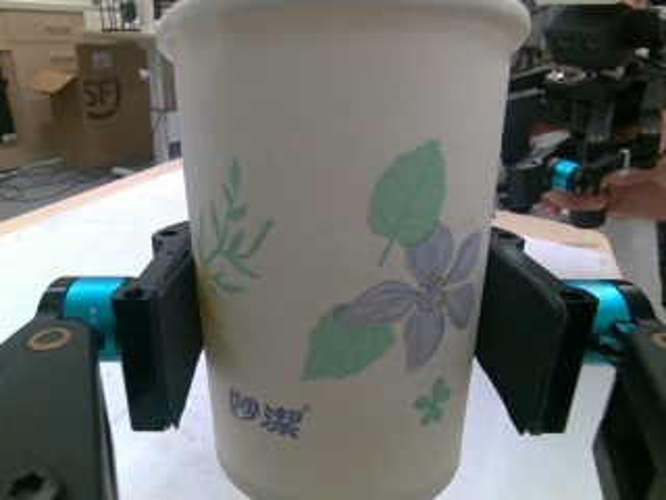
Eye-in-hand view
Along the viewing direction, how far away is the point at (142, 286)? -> About 7.4 centimeters
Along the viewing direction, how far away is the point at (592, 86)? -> About 26.9 centimeters
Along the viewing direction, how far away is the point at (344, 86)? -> About 6.3 centimeters
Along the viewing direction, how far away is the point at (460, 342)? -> About 8.5 centimeters
